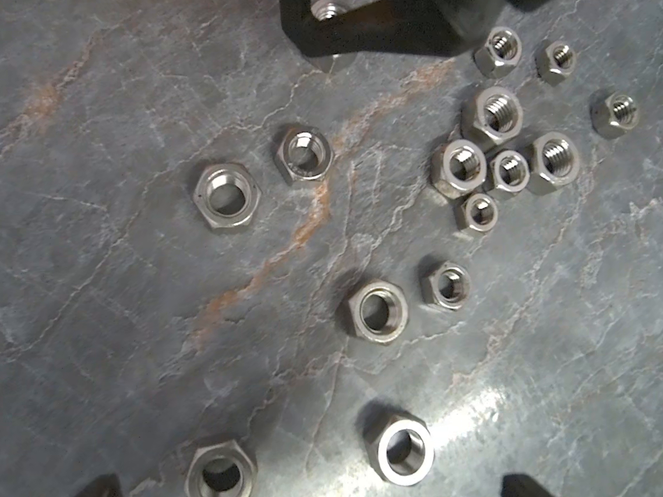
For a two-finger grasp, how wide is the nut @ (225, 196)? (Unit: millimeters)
25mm
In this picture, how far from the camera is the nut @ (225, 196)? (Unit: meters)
0.162m
